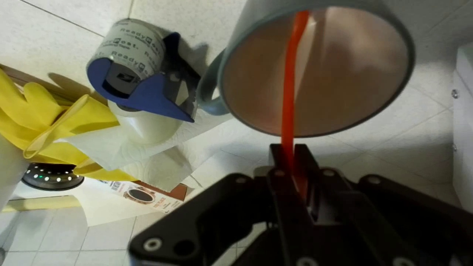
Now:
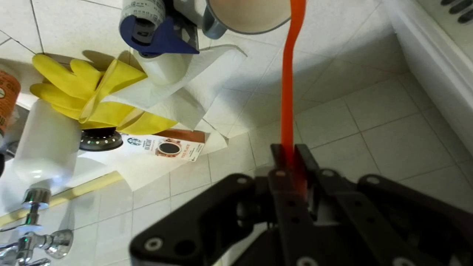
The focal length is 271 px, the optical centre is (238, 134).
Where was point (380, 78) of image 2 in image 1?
[411, 182]
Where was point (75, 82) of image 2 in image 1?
[25, 110]
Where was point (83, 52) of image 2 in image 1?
[49, 74]
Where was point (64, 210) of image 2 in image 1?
[7, 221]
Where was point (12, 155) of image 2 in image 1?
out of view
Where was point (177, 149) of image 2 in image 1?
[150, 198]
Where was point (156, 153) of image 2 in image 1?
[125, 195]
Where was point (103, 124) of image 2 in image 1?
[59, 161]
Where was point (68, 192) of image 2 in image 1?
[18, 202]
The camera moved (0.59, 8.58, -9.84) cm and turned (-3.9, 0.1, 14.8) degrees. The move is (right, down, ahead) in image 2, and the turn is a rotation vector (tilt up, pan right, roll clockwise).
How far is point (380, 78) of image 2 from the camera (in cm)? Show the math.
In image 1: (411, 182)
Lens distortion: small
Corrected for the turn = (411, 182) rotated by (3.9, -0.1, -14.8) degrees = (414, 118)
Parallax in y = 118 - 78 = 40 px
Pixels from centre = 118 - 134 = -16 px
Depth = (focal length × move down - pixels from centre × move ahead) / parallax = (271 × 8.58 - (-16) × (-9.84)) / 40 = (2325.18 - 157.44) / 40 = 2167.74 / 40 = 54.2 cm
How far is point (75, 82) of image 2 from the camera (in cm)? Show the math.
In image 1: (25, 110)
Lens distortion: small
Corrected for the turn = (25, 110) rotated by (3.9, -0.1, -14.8) degrees = (23, 147)
Parallax in y = 147 - 82 = 65 px
Pixels from centre = 147 - 134 = 13 px
Depth = (focal length × move down - pixels from centre × move ahead) / parallax = (271 × 8.58 - 13 × (-9.84)) / 65 = (2325.18 - (-127.92)) / 65 = 2453.1 / 65 = 37.7 cm
